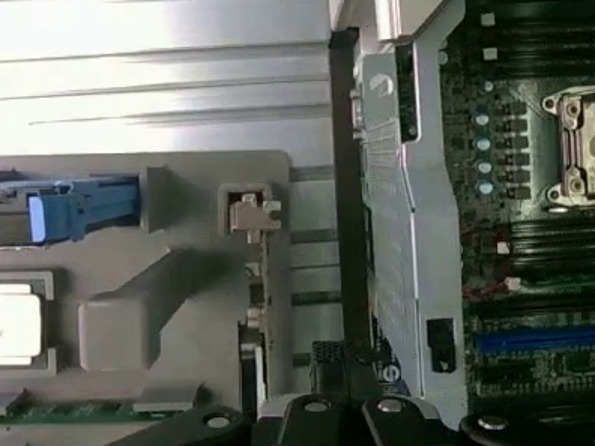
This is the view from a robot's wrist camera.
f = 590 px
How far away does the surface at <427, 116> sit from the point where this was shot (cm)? 22.0 cm.
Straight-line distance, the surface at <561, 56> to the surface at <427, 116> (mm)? 179 mm.
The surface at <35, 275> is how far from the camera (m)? 0.365 m.
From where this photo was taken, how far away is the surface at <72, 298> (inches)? 14.9 in.
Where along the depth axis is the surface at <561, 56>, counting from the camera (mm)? 346 mm.
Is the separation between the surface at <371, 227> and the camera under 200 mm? Nope.
